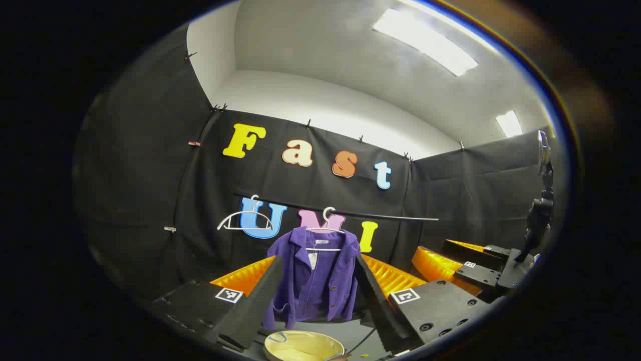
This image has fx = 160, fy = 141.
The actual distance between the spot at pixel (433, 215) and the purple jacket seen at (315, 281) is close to 87.5 centimeters.
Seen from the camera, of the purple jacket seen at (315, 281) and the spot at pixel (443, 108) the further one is the spot at pixel (443, 108).
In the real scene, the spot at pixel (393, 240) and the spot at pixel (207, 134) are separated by 191.6 centimeters, point to point.
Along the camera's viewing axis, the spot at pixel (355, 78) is 169.0 centimeters out.
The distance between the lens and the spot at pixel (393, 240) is 122.5 centimeters.
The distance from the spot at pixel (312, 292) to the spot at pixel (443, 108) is 276.7 centimeters.
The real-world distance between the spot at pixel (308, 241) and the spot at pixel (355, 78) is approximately 223.2 centimeters.
